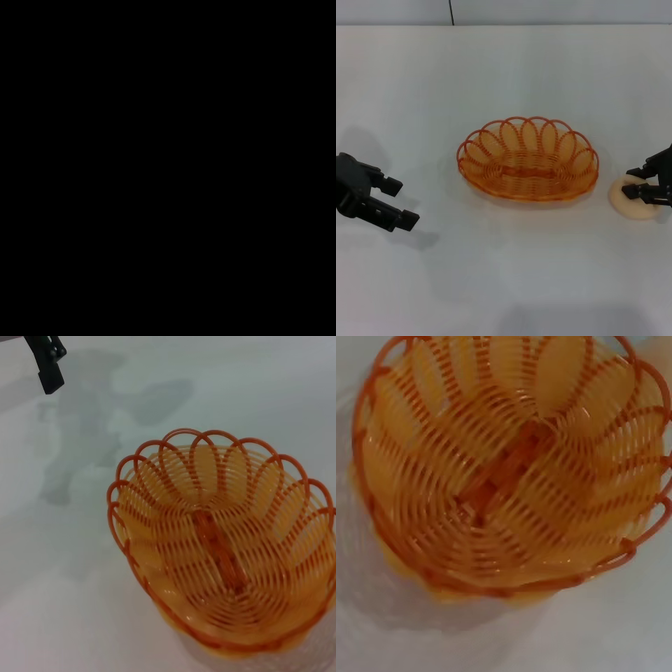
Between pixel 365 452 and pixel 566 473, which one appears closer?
pixel 365 452

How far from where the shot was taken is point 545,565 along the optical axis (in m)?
0.290

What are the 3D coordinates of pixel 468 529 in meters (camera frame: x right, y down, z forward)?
(-0.014, 0.010, 0.299)

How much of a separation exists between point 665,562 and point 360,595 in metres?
0.152

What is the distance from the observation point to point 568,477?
0.342 metres

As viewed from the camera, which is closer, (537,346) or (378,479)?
(378,479)

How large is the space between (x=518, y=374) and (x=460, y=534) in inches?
3.85

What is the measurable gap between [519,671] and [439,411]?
116 millimetres

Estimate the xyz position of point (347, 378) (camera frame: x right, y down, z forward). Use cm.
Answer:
(-7.2, -5.9, 34.1)

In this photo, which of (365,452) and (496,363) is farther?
(496,363)

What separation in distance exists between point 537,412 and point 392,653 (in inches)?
5.44

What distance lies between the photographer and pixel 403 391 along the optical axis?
12.08 inches

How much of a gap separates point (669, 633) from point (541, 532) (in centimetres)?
7.9

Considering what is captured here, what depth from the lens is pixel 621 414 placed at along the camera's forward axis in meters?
0.360

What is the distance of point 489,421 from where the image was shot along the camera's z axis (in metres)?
0.340

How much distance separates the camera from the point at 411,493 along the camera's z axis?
0.304 meters

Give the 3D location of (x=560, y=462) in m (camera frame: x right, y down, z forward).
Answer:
(0.027, -0.019, 0.345)

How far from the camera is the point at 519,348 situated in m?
0.355

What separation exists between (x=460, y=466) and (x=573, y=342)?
9.5 centimetres

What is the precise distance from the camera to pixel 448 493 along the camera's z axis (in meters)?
0.311

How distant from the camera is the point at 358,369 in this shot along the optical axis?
34.6 cm
